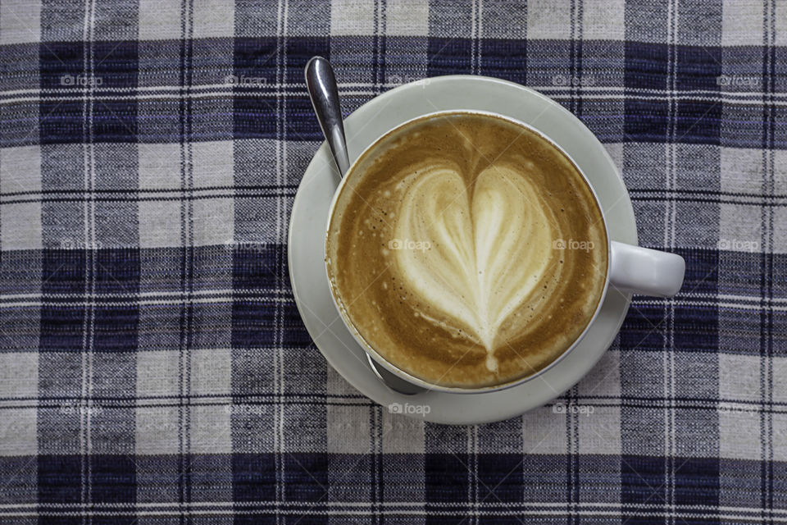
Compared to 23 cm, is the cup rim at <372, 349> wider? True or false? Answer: false
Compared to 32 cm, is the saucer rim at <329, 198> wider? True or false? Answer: false
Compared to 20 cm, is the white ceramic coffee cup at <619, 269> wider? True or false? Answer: false
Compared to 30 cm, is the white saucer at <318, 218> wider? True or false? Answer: false
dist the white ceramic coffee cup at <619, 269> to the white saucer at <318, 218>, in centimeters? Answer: Estimated: 12.2 cm.
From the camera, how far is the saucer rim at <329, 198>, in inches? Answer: Estimated at 15.3 in.
